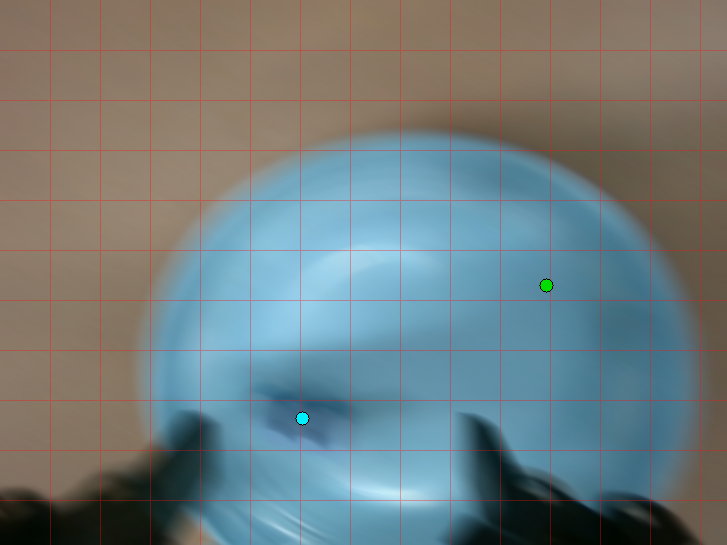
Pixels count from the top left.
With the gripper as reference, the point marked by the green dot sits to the right.
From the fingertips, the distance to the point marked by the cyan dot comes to 2.5 centimeters.
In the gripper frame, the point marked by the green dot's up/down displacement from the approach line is 5.8 centimeters up.
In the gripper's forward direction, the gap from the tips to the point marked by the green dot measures 1.1 centimeters.
